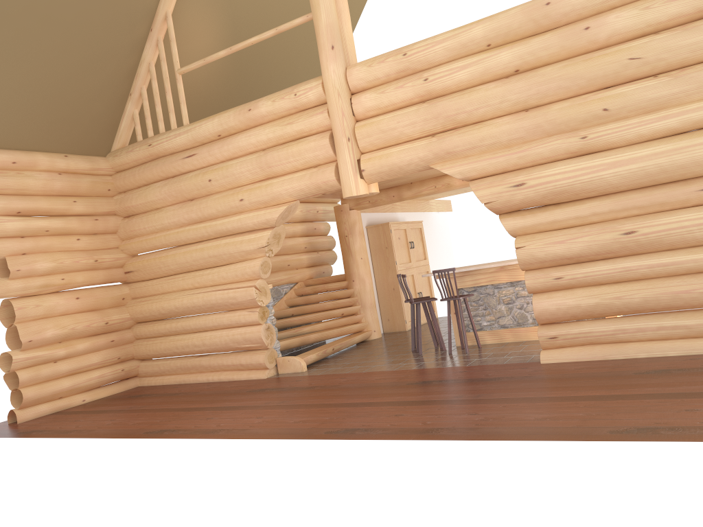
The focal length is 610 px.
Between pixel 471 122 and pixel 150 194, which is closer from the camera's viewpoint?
pixel 471 122

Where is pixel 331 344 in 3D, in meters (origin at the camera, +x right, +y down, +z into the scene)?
(-0.37, 1.52, 11.50)

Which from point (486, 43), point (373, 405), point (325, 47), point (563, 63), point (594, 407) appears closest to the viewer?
point (594, 407)

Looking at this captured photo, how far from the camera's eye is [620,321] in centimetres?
726

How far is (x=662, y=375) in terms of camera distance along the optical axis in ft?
20.2

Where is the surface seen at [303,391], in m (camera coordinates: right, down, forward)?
(-0.67, 1.76, 8.37)

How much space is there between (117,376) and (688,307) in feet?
30.4

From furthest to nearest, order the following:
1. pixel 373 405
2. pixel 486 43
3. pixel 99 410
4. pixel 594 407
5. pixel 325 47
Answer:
pixel 99 410, pixel 325 47, pixel 486 43, pixel 373 405, pixel 594 407

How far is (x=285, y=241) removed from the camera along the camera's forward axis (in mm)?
13018

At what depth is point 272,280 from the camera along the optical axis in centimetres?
1240

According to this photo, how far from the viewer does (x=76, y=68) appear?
10152 millimetres

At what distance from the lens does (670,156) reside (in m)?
6.78

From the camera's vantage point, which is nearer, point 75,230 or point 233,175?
point 233,175

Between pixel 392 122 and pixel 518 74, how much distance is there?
1.78 meters

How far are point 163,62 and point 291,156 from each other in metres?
3.42

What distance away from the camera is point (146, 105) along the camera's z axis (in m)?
11.2

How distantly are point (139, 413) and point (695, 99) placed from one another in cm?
815

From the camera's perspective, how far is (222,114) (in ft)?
33.2

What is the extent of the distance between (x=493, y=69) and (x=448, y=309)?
362 cm

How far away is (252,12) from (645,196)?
8.86m

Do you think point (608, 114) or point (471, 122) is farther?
point (471, 122)

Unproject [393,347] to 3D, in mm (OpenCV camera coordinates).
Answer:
(770, 1535, 11110)

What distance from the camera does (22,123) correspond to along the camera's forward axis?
993 centimetres
